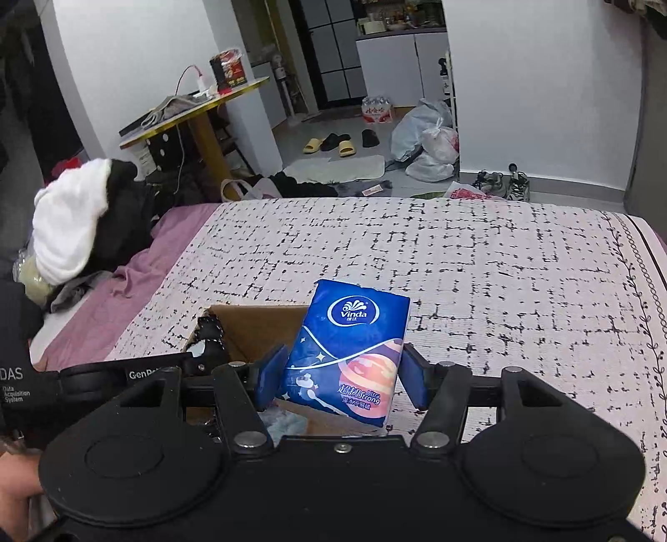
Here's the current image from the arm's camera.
how far between the blue Vinda tissue pack near (350,350) and the yellow-edged table near (196,113)
0.796 meters
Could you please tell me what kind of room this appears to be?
A bedroom or living space
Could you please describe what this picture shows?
A black gripper is holding a blue Vinda tissue pack above an open cardboard box on a patterned bed cover, with clothes, a table, shoes and plastic bags around the room.
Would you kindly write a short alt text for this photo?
A black gripper holds up a packet in front of a bed, with a doorway in the background.
please estimate depth for the yellow-edged table near (196,113)
0.657 meters
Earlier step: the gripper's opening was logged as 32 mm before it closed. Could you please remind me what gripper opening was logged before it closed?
The gripper's opening was logged as 32 mm.
how much further is the white black-checked cover near (480,267) than the blue Vinda tissue pack near (350,350) from the cam
0.261 meters
